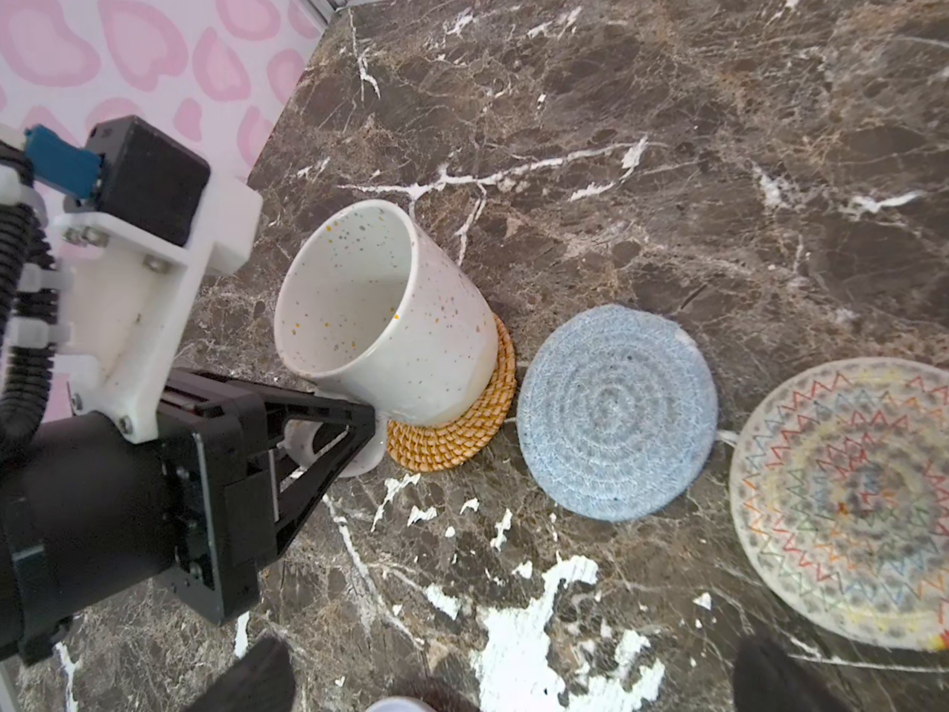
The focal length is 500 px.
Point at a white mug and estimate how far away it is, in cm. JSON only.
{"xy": [396, 342], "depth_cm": 22.4}
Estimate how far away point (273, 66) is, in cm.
59.1
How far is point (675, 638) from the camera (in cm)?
21.9
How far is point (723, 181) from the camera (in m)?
0.277
